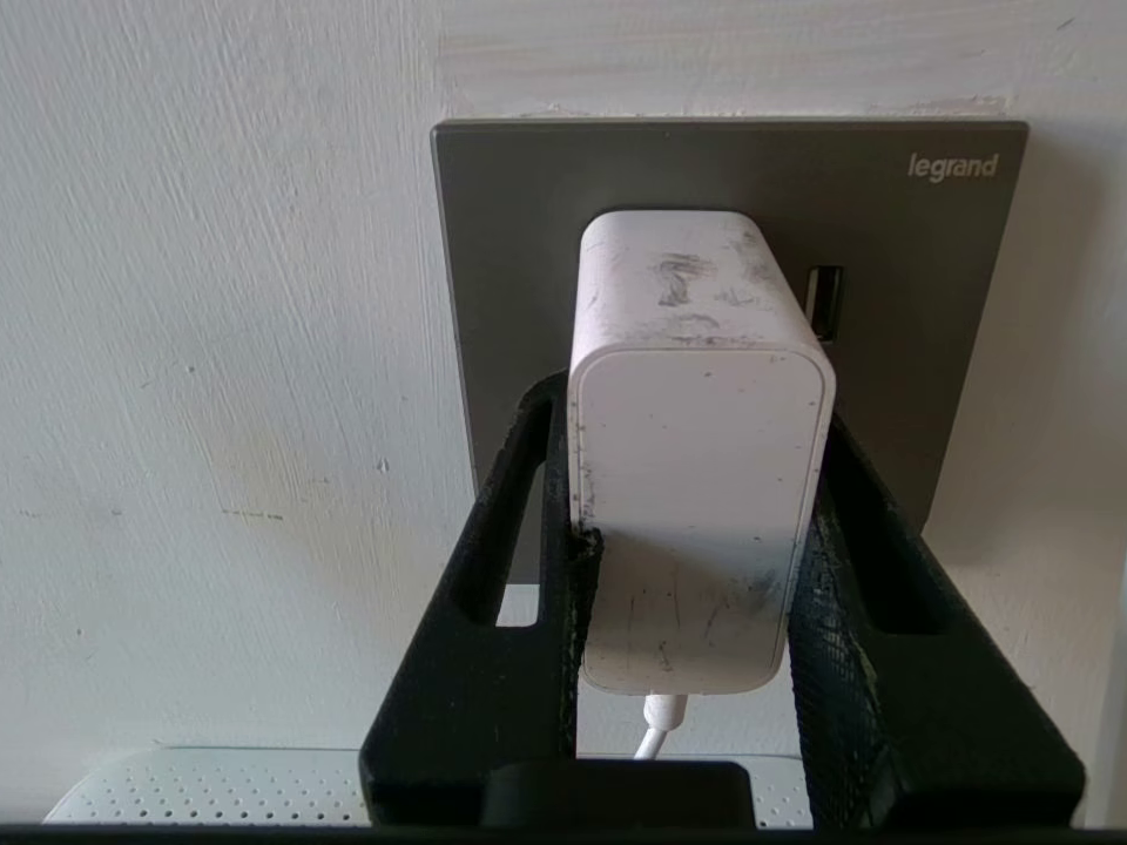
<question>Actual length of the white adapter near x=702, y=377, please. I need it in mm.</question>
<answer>74 mm.</answer>
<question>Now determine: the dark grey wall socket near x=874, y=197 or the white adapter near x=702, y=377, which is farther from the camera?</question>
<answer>The dark grey wall socket.</answer>
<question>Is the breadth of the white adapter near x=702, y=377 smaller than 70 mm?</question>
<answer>Yes.</answer>
